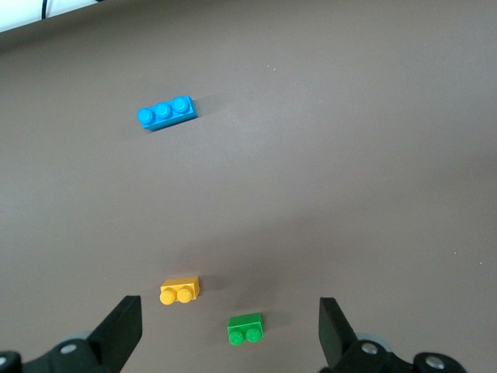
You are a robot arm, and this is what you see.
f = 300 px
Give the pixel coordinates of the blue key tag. not in view
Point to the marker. not visible
Can the camera see the blue three-stud brick right now? yes
Approach-axis distance from fingertips to the yellow block, please. Don't use digits. thirty-five centimetres
Give the pixel coordinates of a green two-stud brick. (246,329)
